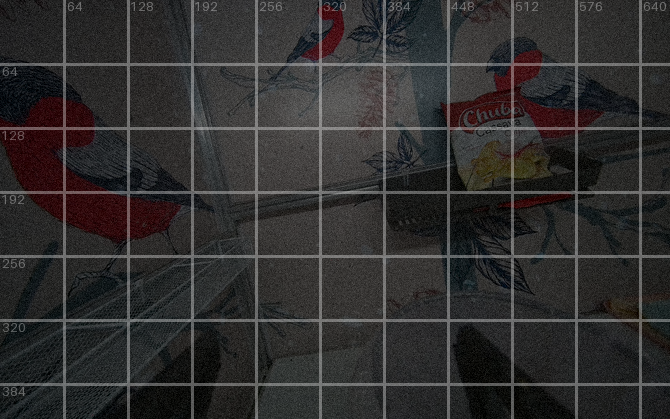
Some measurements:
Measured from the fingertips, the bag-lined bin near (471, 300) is 322mm away.
